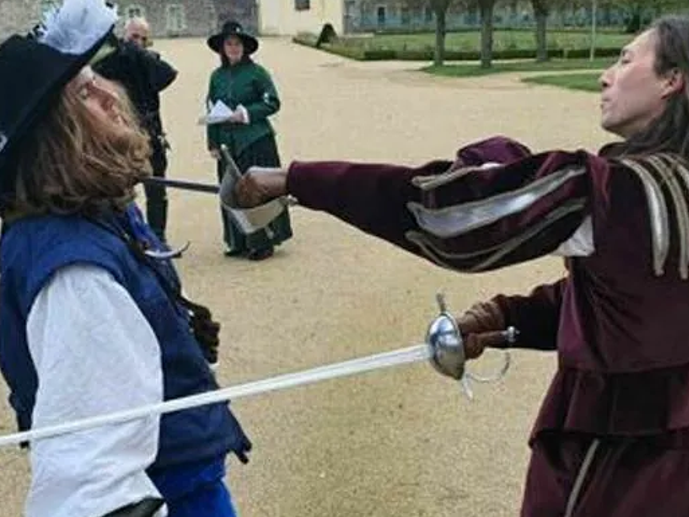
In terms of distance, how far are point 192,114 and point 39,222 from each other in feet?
58.6

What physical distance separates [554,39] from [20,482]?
44.9m

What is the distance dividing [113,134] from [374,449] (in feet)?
9.04

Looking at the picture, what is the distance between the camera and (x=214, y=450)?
2322mm

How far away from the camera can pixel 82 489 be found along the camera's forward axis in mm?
1899

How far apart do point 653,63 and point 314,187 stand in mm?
711

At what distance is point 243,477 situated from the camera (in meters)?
4.42

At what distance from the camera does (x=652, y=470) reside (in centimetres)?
207

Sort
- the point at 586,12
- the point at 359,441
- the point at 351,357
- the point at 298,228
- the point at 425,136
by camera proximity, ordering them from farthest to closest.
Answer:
the point at 586,12, the point at 425,136, the point at 298,228, the point at 351,357, the point at 359,441

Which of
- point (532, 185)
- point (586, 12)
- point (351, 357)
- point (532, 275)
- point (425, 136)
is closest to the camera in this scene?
point (532, 185)

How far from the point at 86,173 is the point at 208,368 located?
55cm

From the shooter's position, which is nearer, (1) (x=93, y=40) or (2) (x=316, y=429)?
(1) (x=93, y=40)

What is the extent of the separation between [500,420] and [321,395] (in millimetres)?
922

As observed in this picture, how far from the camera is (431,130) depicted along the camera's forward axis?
16012 millimetres

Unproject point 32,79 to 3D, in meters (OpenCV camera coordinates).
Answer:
(-0.59, -0.34, 2.03)

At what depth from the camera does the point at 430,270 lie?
8008mm

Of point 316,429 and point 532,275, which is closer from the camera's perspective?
point 316,429

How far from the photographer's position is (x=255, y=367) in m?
5.87

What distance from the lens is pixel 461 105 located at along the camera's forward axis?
20336mm

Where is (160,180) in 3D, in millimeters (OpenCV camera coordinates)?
(-427, -181, 2497)

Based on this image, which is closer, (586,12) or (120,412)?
(120,412)

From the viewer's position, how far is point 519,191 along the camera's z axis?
182cm

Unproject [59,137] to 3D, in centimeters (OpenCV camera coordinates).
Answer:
(-55, -23, 207)
